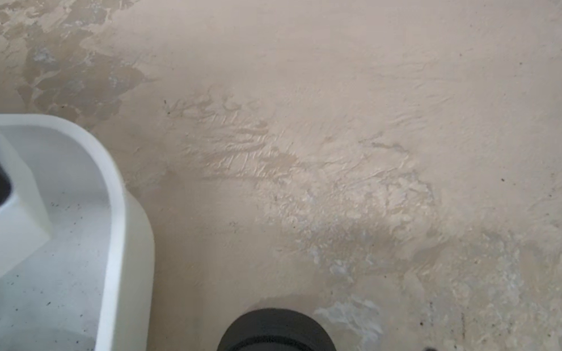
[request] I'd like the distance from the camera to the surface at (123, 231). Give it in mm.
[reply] 145
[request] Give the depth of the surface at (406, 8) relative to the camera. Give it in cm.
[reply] 28.7
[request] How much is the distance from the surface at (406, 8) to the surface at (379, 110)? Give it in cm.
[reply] 8.9
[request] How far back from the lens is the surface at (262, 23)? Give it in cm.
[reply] 28.9
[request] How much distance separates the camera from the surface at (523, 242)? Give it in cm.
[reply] 21.0
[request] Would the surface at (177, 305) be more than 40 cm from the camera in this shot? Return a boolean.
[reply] False
